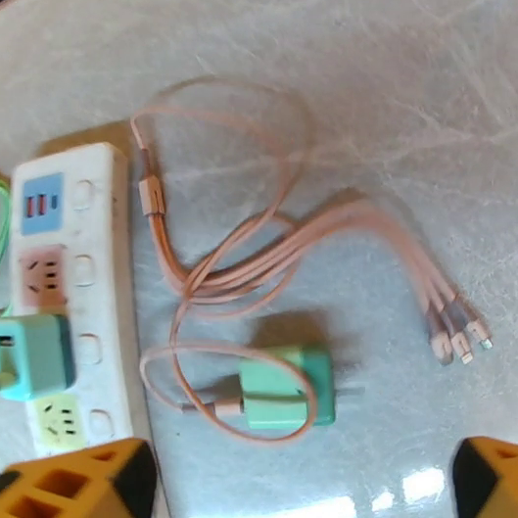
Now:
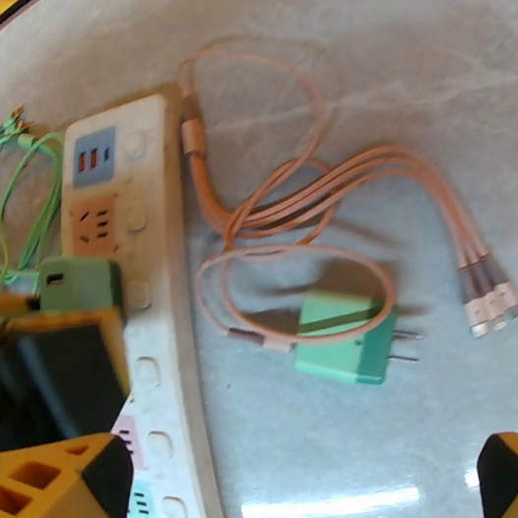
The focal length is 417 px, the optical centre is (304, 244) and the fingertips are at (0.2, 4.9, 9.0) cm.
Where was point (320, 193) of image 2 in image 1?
[275, 260]
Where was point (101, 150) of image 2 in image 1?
[48, 196]
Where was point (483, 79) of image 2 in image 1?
[436, 137]
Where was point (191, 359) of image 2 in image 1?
[141, 410]
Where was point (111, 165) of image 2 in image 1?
[58, 215]
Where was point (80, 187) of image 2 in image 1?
[28, 234]
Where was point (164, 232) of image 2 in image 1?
[113, 288]
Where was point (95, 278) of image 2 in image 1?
[44, 339]
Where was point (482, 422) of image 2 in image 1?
[420, 469]
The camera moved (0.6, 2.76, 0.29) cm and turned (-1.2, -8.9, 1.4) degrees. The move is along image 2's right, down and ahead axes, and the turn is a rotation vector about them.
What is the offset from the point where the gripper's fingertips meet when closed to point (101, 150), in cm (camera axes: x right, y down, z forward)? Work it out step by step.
In image 1: (48, 196)
Lens distortion: too large to triangulate
Depth ≈ 22.1 cm
Right of the camera ≈ -12.2 cm
Down from the camera ≈ -5.7 cm
Offset = (right, down, depth) − fingertips = (-12.2, -5.7, 22.1) − (0.2, 4.9, 9.0) = (-12.4, -10.6, 13.1) cm
Between the fingers? no
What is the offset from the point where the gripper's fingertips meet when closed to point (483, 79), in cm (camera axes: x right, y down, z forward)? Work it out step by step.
In image 1: (436, 137)
Lens distortion: too large to triangulate
Depth ≈ 21.7 cm
Right of the camera ≈ 10.8 cm
Down from the camera ≈ -10.0 cm
Offset = (right, down, depth) − fingertips = (10.8, -10.0, 21.7) − (0.2, 4.9, 9.0) = (10.6, -14.9, 12.7) cm
Between the fingers? no
